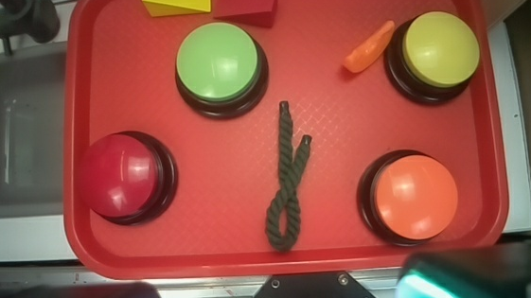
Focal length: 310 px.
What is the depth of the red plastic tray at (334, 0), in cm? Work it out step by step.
Actual size: about 40.6 cm
Opposite edges: (65, 125), (496, 107)
Apparent size = sqrt((496 - 65)^2 + (125 - 107)^2) = 431 px
Depth = focal length * actual size / apparent size = 310 * 40.6 / 431 = 29.2 cm
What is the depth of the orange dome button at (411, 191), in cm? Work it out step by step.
Actual size: about 7.1 cm
Opposite edges: (386, 167), (446, 226)
Apparent size = sqrt((446 - 386)^2 + (226 - 167)^2) = 84 px
Depth = focal length * actual size / apparent size = 310 * 7.1 / 84 = 26.2 cm
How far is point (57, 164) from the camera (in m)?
0.301
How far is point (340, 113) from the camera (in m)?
0.298
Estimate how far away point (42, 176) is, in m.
0.301
